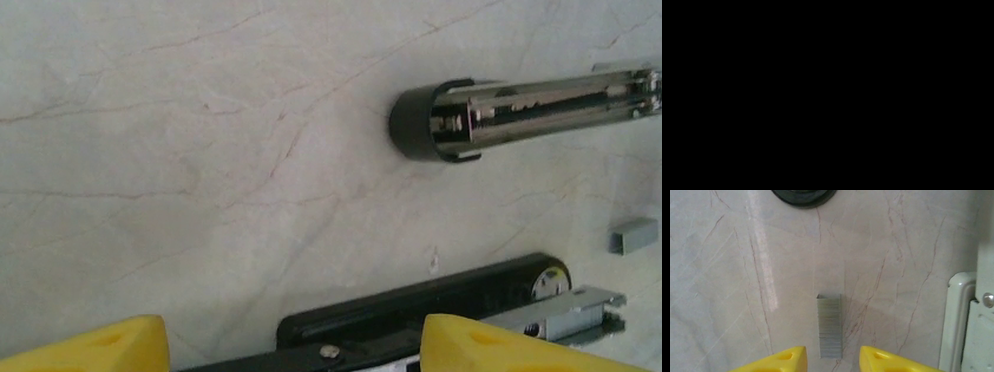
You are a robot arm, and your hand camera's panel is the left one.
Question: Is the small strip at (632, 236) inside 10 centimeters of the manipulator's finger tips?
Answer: No.

